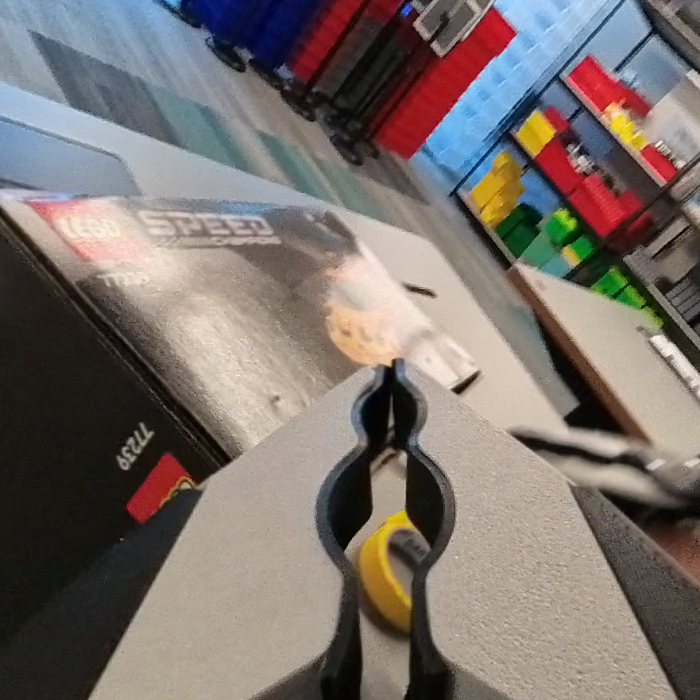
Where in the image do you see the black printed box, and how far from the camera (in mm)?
(30, 407), 146 mm

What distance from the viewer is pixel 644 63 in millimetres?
4933

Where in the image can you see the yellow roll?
(384,572)

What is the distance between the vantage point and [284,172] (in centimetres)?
325.2

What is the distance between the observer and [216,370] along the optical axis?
139 millimetres

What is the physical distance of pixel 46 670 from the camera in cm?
6.9

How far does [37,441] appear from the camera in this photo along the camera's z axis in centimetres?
14.7

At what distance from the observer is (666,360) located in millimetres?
2071

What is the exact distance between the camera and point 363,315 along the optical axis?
0.203 m

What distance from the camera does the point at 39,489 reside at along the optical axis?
0.490 feet
